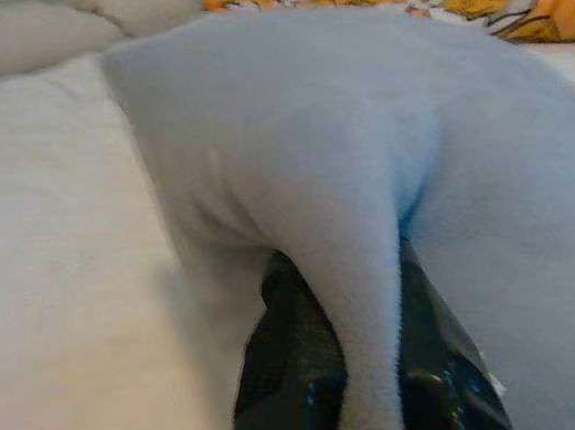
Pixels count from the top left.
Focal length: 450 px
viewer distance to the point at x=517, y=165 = 4.3 inches
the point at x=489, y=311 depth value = 3.6 inches
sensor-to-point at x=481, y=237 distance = 4.0 inches
